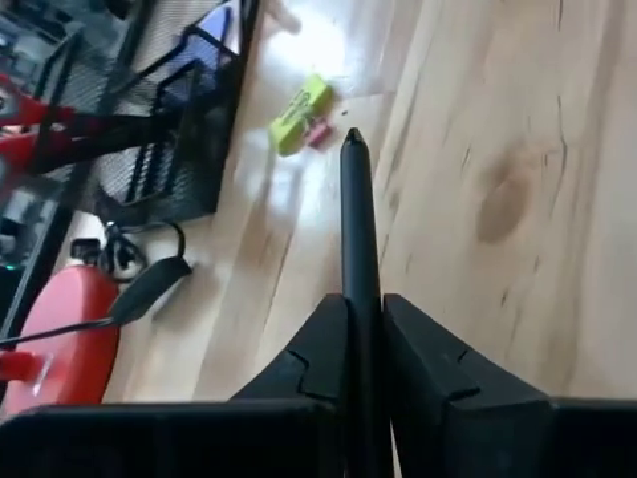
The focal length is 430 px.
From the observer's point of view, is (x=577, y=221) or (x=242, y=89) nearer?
(x=577, y=221)

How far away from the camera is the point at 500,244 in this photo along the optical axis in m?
0.157

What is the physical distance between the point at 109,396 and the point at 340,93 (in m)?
0.265

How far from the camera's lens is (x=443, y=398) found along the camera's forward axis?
0.191ft

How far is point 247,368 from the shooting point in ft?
0.743

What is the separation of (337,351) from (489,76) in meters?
0.157

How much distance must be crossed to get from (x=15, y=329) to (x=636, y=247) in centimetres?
52.3

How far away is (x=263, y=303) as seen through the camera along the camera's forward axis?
23.4 cm

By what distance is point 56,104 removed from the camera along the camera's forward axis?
27.0 centimetres

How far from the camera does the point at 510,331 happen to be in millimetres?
146

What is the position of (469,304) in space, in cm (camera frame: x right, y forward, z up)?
(5.6, 15.8, -2.4)

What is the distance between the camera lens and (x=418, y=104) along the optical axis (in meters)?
0.203

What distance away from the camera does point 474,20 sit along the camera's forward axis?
19.7 cm

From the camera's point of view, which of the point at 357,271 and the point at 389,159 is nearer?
the point at 357,271

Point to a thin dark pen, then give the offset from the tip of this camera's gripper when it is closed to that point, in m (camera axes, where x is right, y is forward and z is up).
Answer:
(357, 211), offset (-0.003, 0.003, 0.027)

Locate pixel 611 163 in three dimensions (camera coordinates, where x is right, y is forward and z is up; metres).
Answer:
(0.098, 0.140, 0.025)

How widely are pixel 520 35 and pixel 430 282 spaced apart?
0.110 m

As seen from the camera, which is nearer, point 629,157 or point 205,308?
point 629,157
